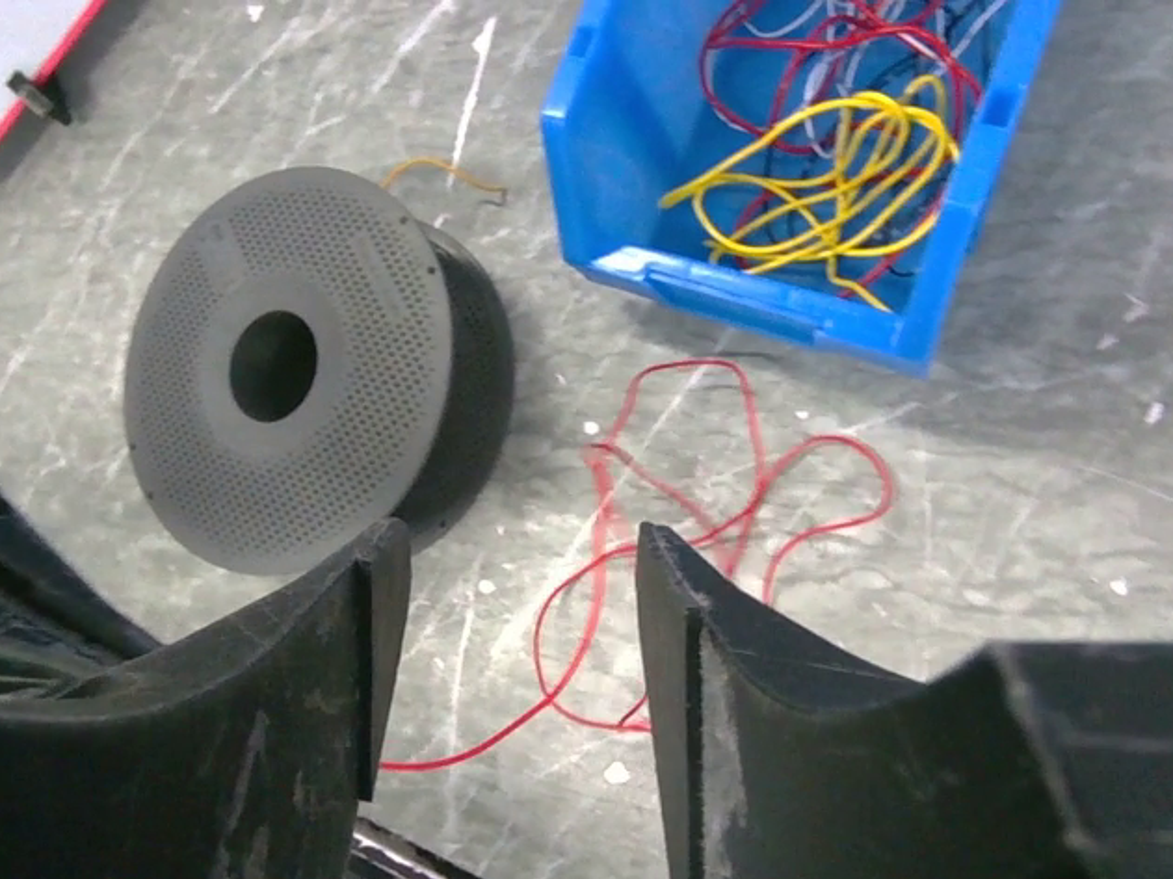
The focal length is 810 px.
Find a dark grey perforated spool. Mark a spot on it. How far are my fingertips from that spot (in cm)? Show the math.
Where the fingertips would meet: at (522, 543), depth ≈ 14.9 cm
Dark grey perforated spool: at (316, 380), depth ≈ 37.6 cm
Forward = object depth − fingertip depth = 37.6 − 14.9 = 22.7 cm
Right of the fingertips ≈ -10.5 cm
Down from the fingertips ≈ -4.8 cm
Total distance = √(forward² + right² + down²) = √(22.7² + (-10.5)² + (-4.8)²) = 25.5 cm
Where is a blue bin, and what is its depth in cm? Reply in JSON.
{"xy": [634, 131], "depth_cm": 33.6}
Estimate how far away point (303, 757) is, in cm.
9.6
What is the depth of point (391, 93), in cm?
46.5
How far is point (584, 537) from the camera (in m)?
0.387
